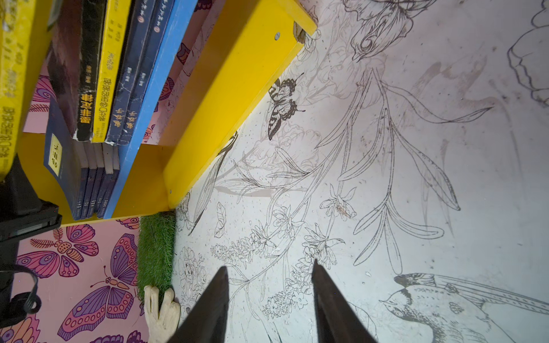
Tell me whether the navy book seen at (65, 162) has to head closer to the camera or farther from the camera to reach the yellow book seen at (117, 15).
(a) closer
(b) farther
a
left or right: which way must the dark portrait book seen at (73, 63) shift to be centred horizontally in the frame?
(a) left
(b) right
b
Which way sideways should the navy book seen at (65, 162) move so that it sits halfway across the photo horizontally?
(a) right
(b) left
a
does moving the navy book seen at (65, 162) to the dark portrait book seen at (73, 63) mean bringing it closer to the camera or farther from the camera?
(a) farther
(b) closer
b
Assuming the camera doesn't move, which way should the yellow book seen at (117, 15) be pushed sideways so it sits in the horizontal centre of the image?
(a) left
(b) right
b
Which direction on screen, down or up, brings the yellow book seen at (117, 15) to the navy book seen at (65, 162)?
(a) down
(b) up
a
To place the dark portrait book seen at (73, 63) at the navy book seen at (65, 162), would a person move it down or up in the picture?
(a) up
(b) down
b
